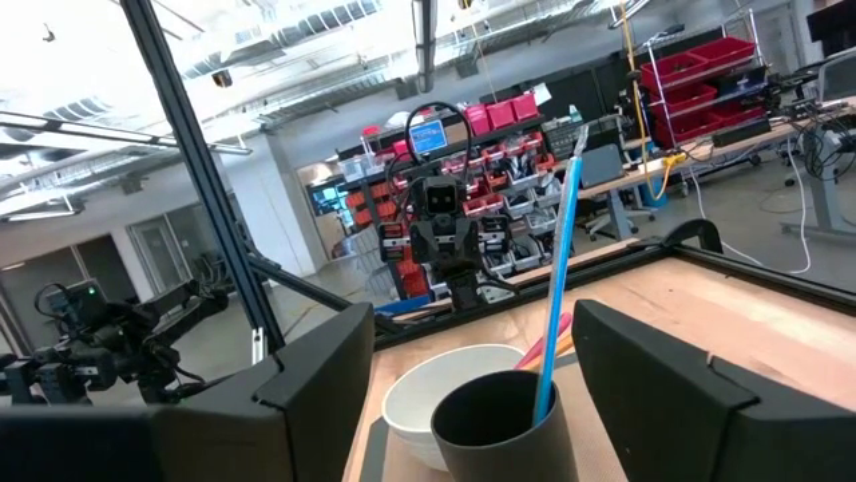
planar fingertip move to the cup @ (x=498, y=449) (centimeters; count left and up as positive) = -2.4, -11.8
gap fingertips the white bowl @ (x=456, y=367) (centimeters) = 38.8
fingertips to the cup @ (x=498, y=449) along approach axis (centimeters) = 7.2
